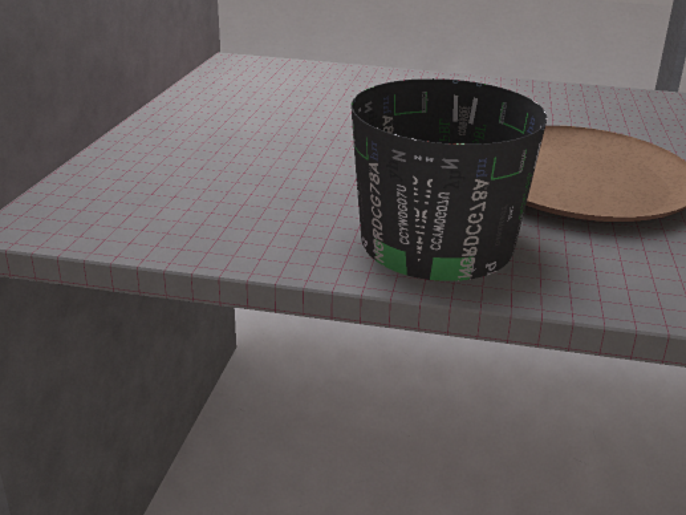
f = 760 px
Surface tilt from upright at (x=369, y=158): 6 degrees
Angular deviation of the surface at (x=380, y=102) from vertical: 5 degrees
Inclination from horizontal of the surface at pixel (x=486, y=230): 84 degrees
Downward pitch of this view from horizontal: 31 degrees
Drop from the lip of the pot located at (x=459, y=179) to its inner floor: 130 millimetres
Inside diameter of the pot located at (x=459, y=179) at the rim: 172 millimetres
